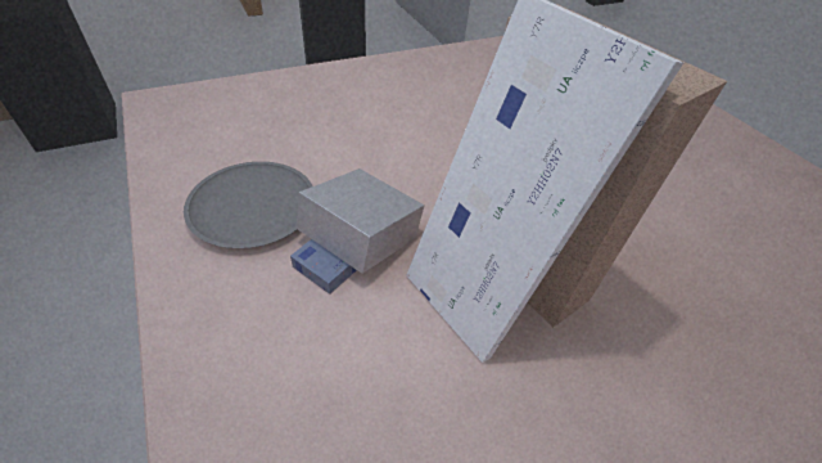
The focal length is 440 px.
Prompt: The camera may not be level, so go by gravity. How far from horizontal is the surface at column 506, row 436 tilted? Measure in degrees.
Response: approx. 0°

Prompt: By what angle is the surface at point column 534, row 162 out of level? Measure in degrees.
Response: approx. 73°

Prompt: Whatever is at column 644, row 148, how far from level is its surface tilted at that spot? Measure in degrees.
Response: approx. 90°

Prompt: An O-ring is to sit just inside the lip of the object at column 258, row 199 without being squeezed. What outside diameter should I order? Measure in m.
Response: approx. 0.127 metres

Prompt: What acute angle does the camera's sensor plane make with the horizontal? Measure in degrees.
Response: approx. 43°

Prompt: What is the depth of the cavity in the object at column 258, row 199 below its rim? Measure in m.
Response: approx. 0.009 metres

